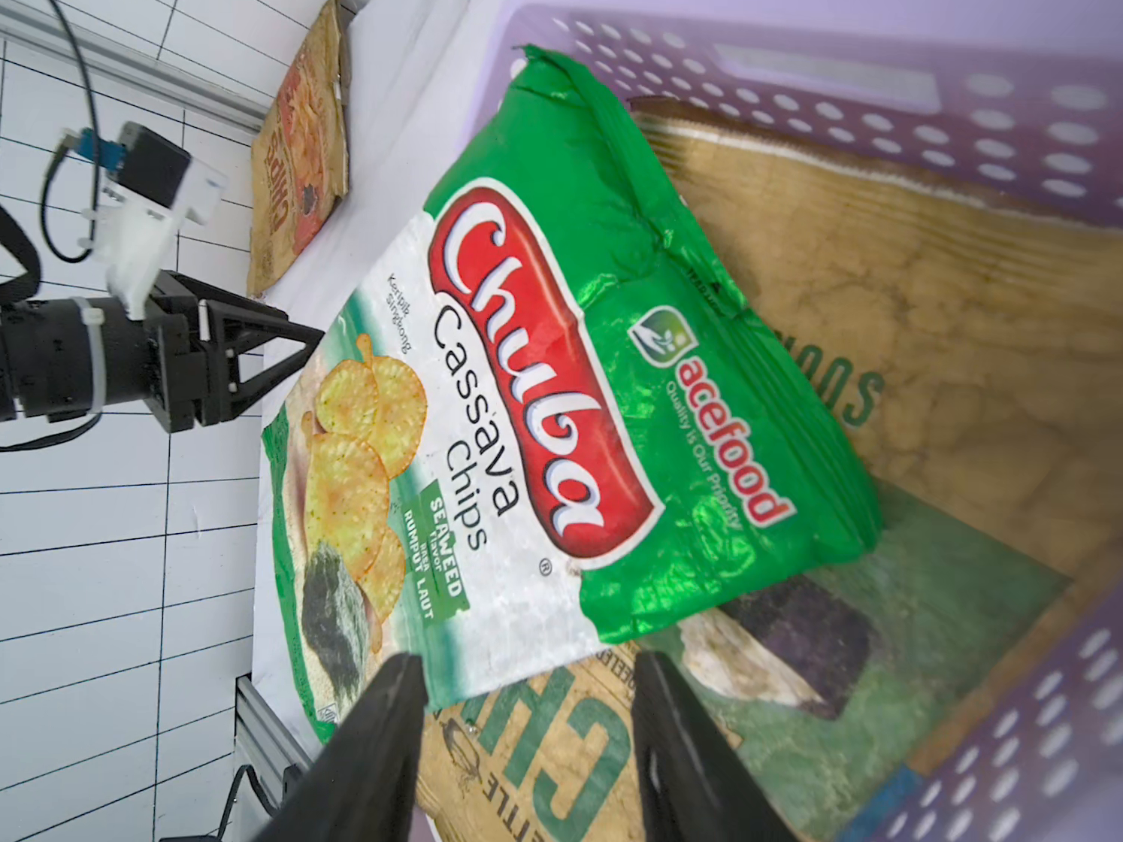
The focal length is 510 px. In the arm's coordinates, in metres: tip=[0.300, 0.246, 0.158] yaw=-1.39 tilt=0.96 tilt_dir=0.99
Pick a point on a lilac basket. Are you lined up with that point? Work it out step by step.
Lilac basket: at (1079, 92)
Going straight down, the gripper lands at: (690, 617)
Error right in the picture ~ 0.083 m
Error up in the picture ~ 0.107 m
Picture right, in the arm's axes = (cos(yaw), sin(yaw)) = (cos(-1.39), sin(-1.39)) = (0.180, -0.984)
Picture up, in the arm's axes = (-sin(yaw), cos(yaw)) = (0.984, 0.180)
Move = error right * picture right + error up * picture up = 0.083 * (0.180, -0.984) + 0.107 * (0.984, 0.180) = (0.120, -0.062) m
Goal = tip + move = (0.300, 0.246) + (0.120, -0.062) = (0.420, 0.184) m
Distance to move = sqrt(0.120**2 + (-0.062)**2) = 0.135 m
Lined up (within 0.02 m)? 0.135 >= 0.02, so no
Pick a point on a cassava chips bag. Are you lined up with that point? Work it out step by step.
Cassava chips bag: at (563, 455)
Going straight down, the gripper lands at: (690, 617)
Error right in the picture ~ -0.039 m
Error up in the picture ~ 0.041 m
Picture right, in the arm's axes = (cos(yaw), sin(yaw)) = (cos(-1.39), sin(-1.39)) = (0.180, -0.984)
Picture up, in the arm's axes = (-sin(yaw), cos(yaw)) = (0.984, 0.180)
Move = error right * picture right + error up * picture up = -0.039 * (0.180, -0.984) + 0.041 * (0.984, 0.180) = (0.033, 0.046) m
Goal = tip + move = (0.300, 0.246) + (0.033, 0.046) = (0.333, 0.292) m
Distance to move = sqrt(0.033**2 + 0.046**2) = 0.057 m
Lined up (within 0.02 m)? 0.057 >= 0.02, so no
